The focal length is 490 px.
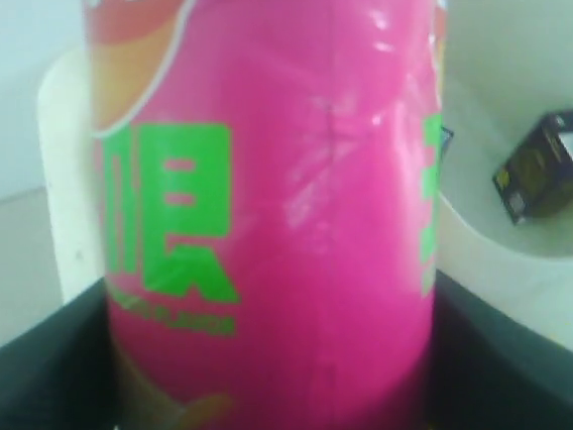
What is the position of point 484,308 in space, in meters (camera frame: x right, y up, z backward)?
(0.036, -0.017, -0.092)

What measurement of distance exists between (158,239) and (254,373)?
2.5 centimetres

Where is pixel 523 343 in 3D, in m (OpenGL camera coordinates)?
(0.037, -0.020, -0.082)

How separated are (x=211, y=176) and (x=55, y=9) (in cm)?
31.3

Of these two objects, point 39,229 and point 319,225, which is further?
point 39,229

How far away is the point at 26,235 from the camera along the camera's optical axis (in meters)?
0.448

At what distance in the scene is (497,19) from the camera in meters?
0.422

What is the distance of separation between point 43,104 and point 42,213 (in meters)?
0.166

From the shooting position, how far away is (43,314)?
0.417 metres

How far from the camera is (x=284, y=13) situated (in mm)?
67

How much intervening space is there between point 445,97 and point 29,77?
373 mm

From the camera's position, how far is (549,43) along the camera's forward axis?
39.6cm

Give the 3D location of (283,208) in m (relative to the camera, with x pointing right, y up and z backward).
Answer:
(0.000, 0.001, -0.073)

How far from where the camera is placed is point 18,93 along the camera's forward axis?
1.200 ft

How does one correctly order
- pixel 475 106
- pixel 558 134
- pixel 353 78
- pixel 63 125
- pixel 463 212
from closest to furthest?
pixel 353 78 → pixel 63 125 → pixel 558 134 → pixel 463 212 → pixel 475 106

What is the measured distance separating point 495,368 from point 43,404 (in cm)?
6.9

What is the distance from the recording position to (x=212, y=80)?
0.069 meters

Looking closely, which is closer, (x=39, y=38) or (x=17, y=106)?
(x=39, y=38)

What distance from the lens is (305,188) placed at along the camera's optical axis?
7.3 cm

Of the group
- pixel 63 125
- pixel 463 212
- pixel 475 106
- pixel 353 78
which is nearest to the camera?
pixel 353 78

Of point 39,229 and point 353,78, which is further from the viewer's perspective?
point 39,229

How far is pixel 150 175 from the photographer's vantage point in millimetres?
76

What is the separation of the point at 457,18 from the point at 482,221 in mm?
181
